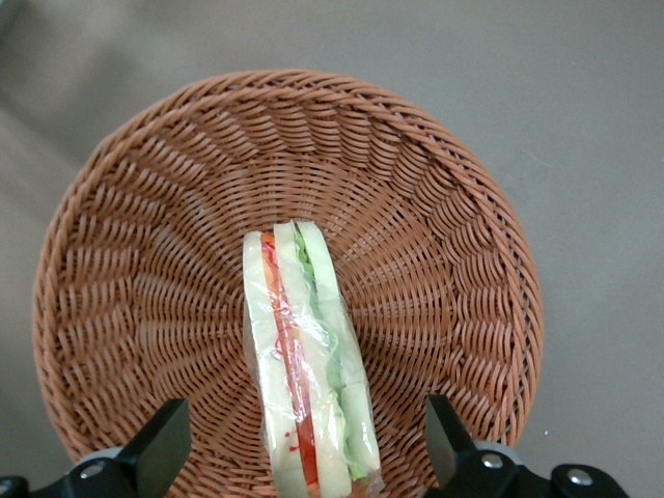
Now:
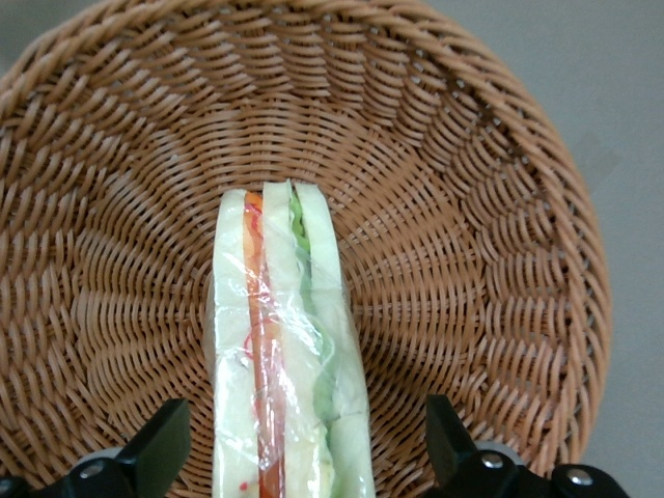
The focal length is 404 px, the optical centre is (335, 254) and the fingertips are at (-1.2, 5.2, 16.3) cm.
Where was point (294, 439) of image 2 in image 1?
[316, 403]
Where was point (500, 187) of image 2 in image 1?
[451, 207]
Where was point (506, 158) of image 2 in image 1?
[451, 186]
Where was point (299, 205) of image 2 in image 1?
[302, 239]
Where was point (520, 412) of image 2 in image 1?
[487, 376]
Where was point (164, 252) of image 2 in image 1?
[203, 285]
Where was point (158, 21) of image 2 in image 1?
[184, 119]
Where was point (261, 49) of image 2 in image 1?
[260, 125]
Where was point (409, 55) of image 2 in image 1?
[370, 120]
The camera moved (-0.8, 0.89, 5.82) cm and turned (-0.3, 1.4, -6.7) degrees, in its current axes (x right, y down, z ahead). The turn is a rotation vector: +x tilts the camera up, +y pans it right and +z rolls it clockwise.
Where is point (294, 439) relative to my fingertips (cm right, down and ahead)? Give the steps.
Same point in image 1: (316, 403)
Lens distortion: small
Without the rotation = (316, 403) rotated by (0.3, -1.4, 6.7) degrees = (289, 397)
Disparity in y = 397 - 439 = -42 px
Pixels from centre = 397 - 254 = 143 px
Depth = (focal length * move down - pixels from centre * move ahead) / disparity = (404 * 0.89 - 143 * 5.82) / (-42) = (359.56 - 832.26) / (-42) = -472.7 / (-42) = 11.3 cm
Right of the camera = (x - centre x) * depth / focal length = (294 - 335) * 11.3 / 404 = -1.1 cm
Down from the camera = (y - centre y) * depth / focal length = (439 - 254) * 11.3 / 404 = 5.2 cm
Offset = (right, down, depth) - fingertips = (-1.1, 5.2, 11.3) - (-1.2, 5.2, 16.3) = (0.1, 0.0, -5.0) cm
If I closed now, would that point be between the fingertips? no
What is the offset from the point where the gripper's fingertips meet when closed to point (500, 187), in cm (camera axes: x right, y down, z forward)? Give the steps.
Same point in image 1: (451, 207)
Lens distortion: small
Without the rotation = (451, 207) rotated by (0.3, -1.4, 6.7) degrees = (445, 218)
Disparity in x = 445 - 500 = -55 px
Pixels from centre = 445 - 335 = 110 px
Depth = (focal length * move right - pixels from centre * move ahead) / disparity = (404 * (-0.8) - 110 * 5.82) / (-55) = (-323.2 - 640.2) / (-55) = -963.4 / (-55) = 17.5 cm
Right of the camera = (x - centre x) * depth / focal length = (500 - 335) * 17.5 / 404 = 7.1 cm
Down from the camera = (y - centre y) * depth / focal length = (187 - 254) * 17.5 / 404 = -2.9 cm
Offset = (right, down, depth) - fingertips = (7.1, -2.9, 17.5) - (-1.2, 5.2, 16.3) = (8.3, -8.1, 1.2) cm
If I closed now, would that point be between the fingertips? no
